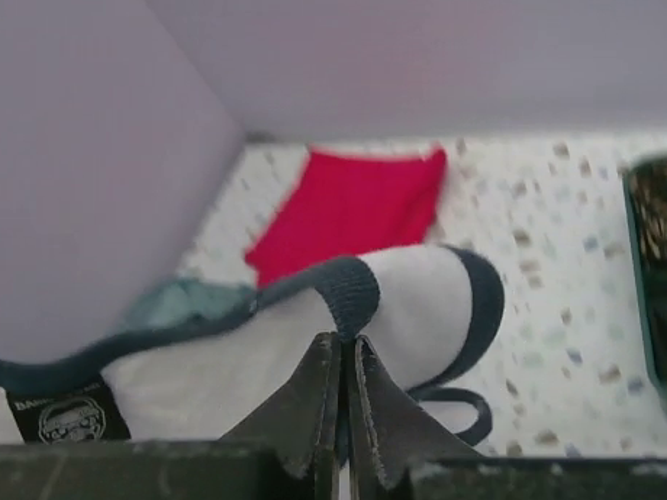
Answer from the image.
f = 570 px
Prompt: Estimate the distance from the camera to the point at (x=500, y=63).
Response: About 66.3 cm

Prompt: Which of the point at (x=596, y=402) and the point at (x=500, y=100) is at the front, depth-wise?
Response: The point at (x=596, y=402)

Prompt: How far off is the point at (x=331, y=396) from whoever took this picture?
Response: About 10.0 cm

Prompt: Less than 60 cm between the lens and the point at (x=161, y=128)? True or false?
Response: False

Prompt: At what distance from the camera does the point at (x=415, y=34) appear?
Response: About 67.7 cm

